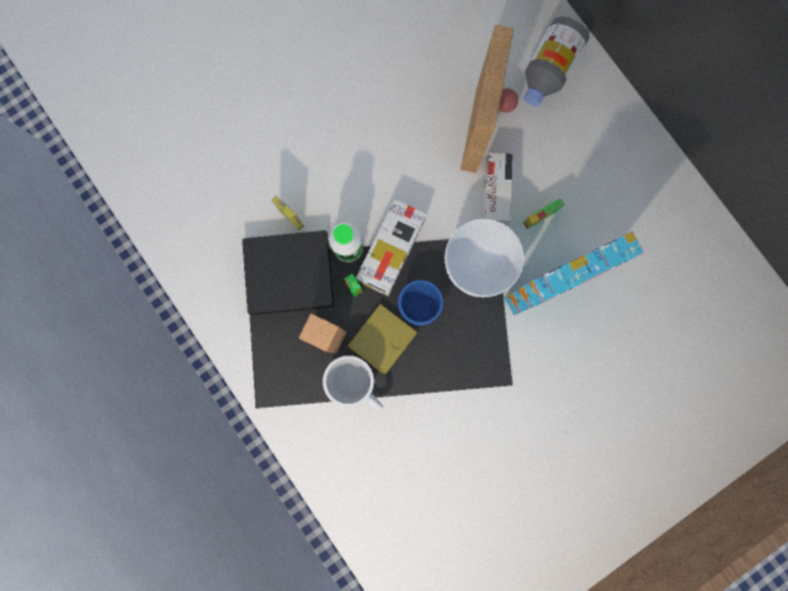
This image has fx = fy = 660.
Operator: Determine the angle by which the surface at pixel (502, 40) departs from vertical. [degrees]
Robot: 90 deg
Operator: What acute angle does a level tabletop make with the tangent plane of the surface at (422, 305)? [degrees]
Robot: 0 deg
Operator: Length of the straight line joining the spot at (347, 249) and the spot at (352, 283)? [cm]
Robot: 5.8 cm
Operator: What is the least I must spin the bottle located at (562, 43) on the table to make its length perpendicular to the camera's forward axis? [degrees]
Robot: 61 deg
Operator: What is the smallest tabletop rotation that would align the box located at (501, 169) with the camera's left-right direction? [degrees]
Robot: 87 deg
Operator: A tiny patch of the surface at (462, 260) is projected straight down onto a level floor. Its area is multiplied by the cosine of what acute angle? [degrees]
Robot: 0 deg
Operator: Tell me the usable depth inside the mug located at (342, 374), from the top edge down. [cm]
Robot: 7.5 cm
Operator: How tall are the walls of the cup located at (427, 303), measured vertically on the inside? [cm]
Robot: 5.3 cm
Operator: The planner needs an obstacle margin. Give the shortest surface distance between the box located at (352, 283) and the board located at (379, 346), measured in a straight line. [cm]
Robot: 3.7 cm
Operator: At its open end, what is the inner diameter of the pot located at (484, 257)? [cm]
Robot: 11.9 cm
